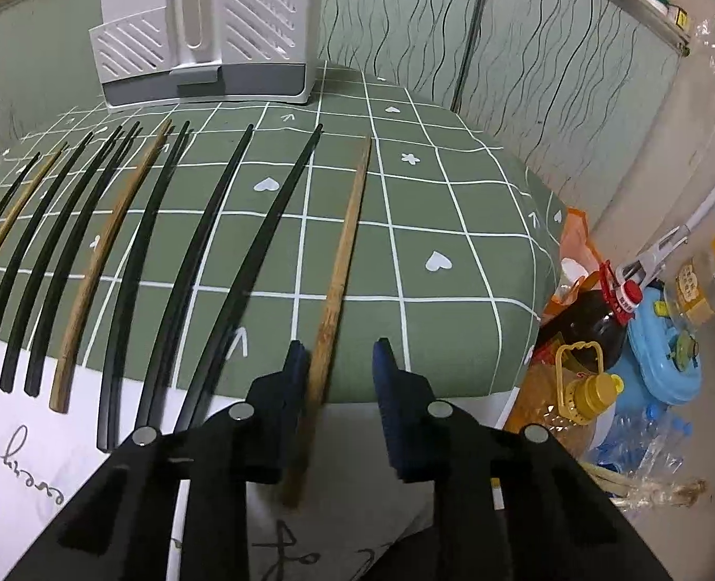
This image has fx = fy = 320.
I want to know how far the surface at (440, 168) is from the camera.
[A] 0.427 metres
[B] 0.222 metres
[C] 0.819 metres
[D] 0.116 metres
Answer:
B
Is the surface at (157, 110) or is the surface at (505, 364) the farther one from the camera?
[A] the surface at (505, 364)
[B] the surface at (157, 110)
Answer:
B
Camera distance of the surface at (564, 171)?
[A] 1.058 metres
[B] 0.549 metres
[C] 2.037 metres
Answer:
B
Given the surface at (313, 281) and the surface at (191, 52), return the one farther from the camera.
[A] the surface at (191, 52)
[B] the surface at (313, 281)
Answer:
A
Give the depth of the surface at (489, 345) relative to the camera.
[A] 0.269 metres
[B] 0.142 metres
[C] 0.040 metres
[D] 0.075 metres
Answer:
B
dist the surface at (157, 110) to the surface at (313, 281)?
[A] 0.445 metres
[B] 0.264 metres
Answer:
B
